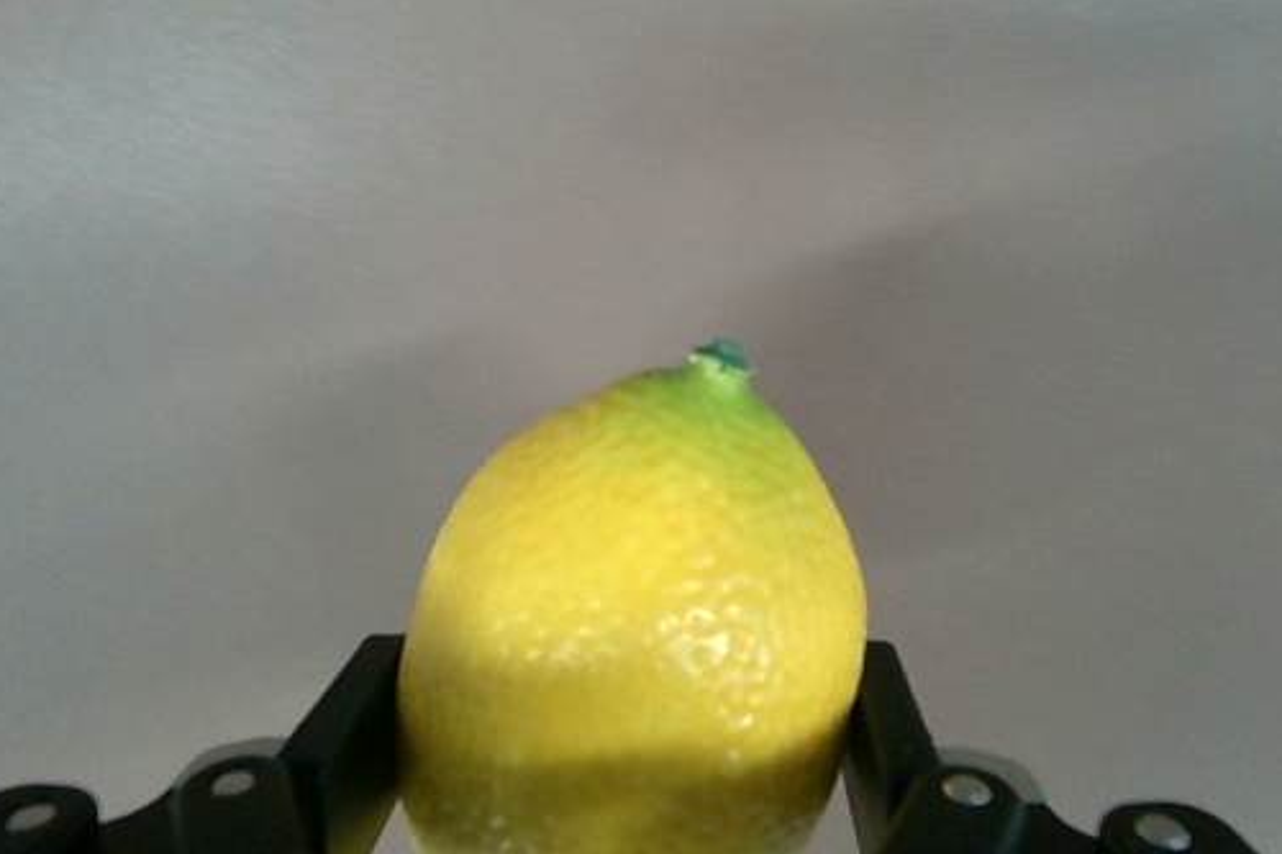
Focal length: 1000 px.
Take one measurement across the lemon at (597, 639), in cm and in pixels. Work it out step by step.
Real span ≈ 6.5 cm
Endpoints: (406, 639), (862, 639)
Span in the image = 862 - 406 = 456 px
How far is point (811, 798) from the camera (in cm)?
13.6
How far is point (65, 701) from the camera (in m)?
0.264
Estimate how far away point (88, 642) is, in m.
0.260
